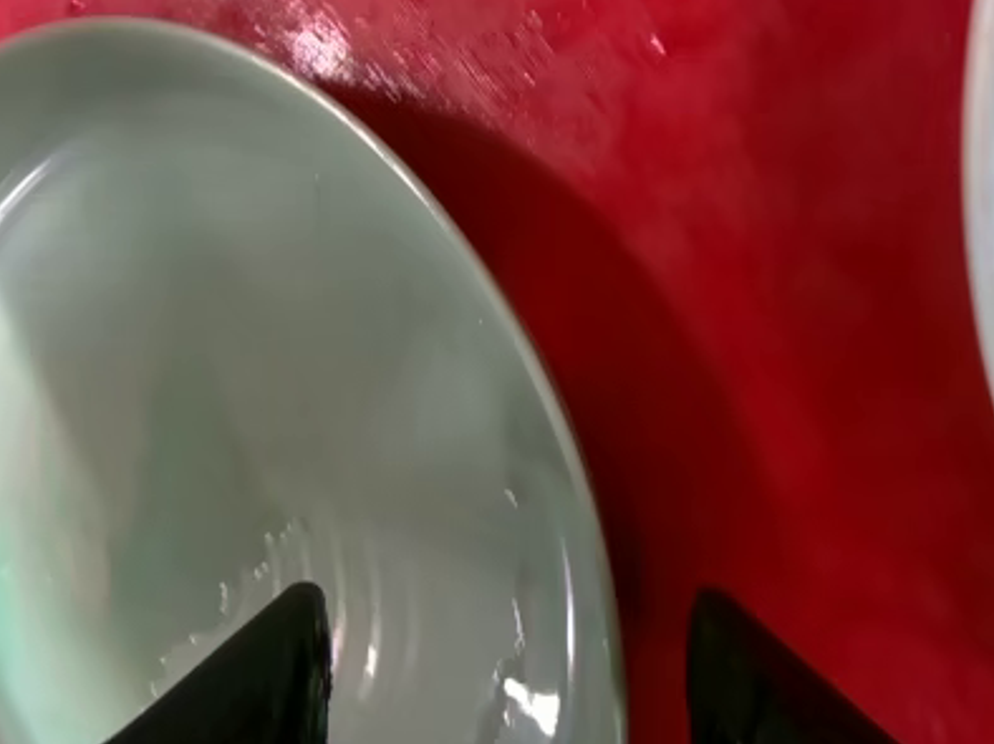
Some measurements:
Measured from the fingertips, the red tray at (647, 49) is 75 mm away.
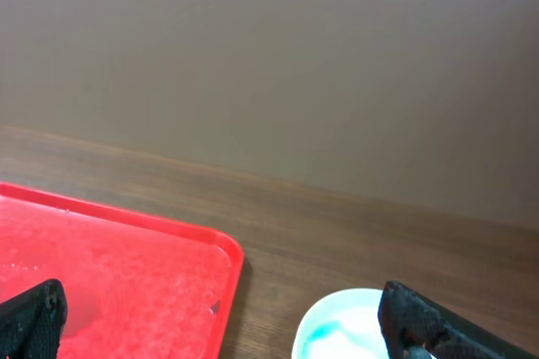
Measured from the fingertips, the red tray at (0, 236) is 397 mm away.
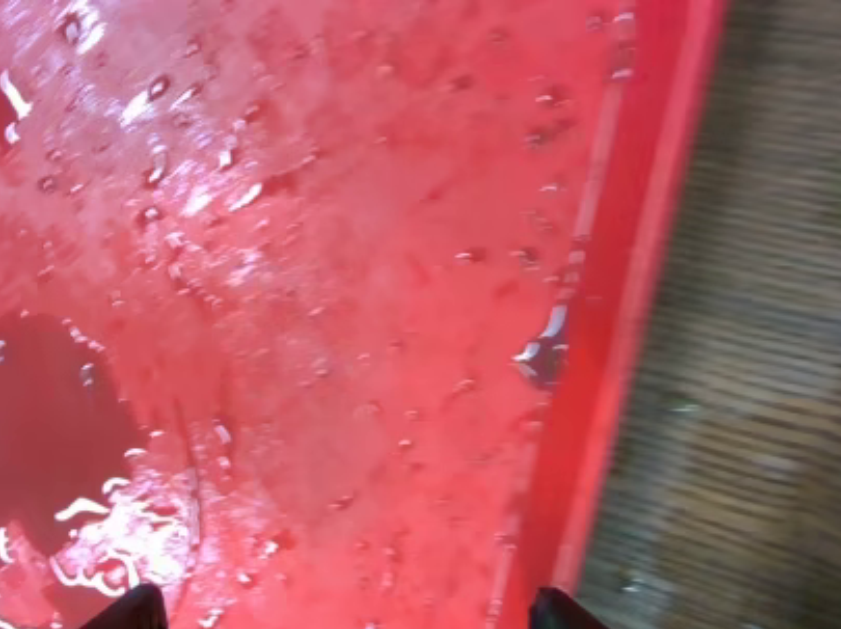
Measured from the fingertips, the red tray at (138, 258) is 117 mm away.
